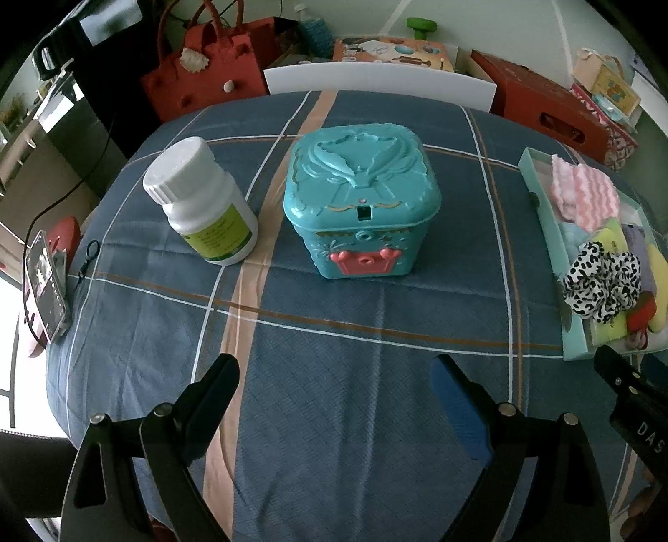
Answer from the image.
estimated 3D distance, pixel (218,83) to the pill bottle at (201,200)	43 centimetres
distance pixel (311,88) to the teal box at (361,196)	39 centimetres
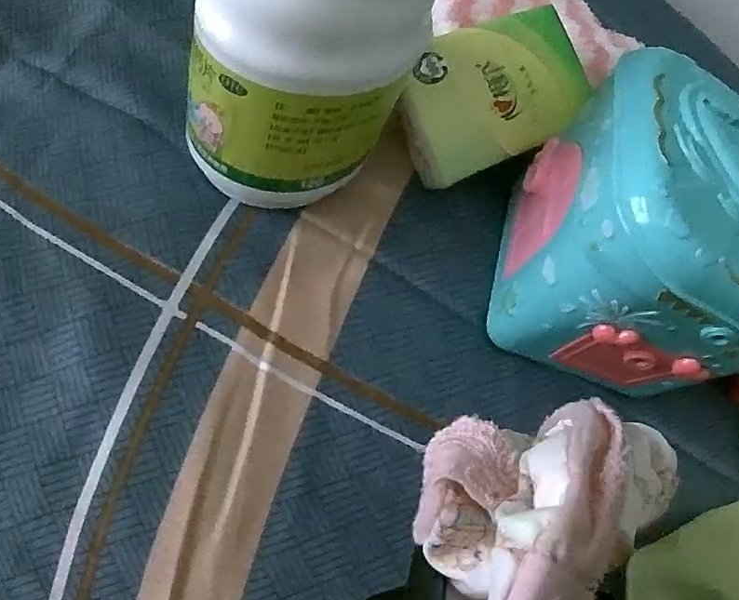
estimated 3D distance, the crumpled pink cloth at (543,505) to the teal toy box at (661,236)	6 centimetres
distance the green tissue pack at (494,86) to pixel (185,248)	10 centimetres
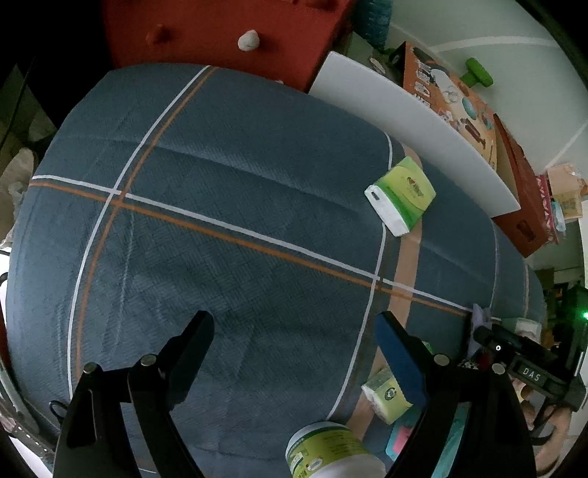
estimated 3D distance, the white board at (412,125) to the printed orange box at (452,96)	15 centimetres
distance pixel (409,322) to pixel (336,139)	17 centimetres
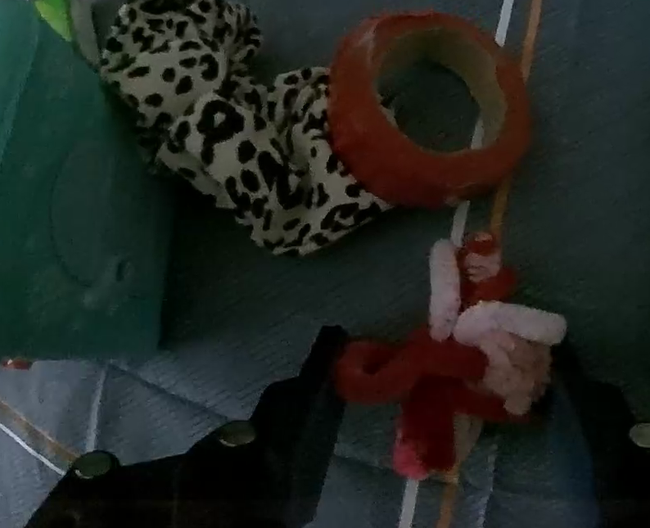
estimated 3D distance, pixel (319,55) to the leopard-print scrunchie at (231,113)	6 centimetres
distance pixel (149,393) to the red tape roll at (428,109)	12 centimetres
